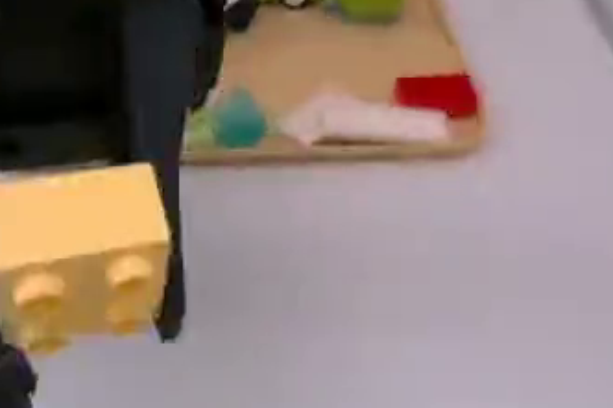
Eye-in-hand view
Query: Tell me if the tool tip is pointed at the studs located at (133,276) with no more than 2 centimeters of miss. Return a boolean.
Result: False
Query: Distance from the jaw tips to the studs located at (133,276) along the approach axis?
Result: 1.2 inches.
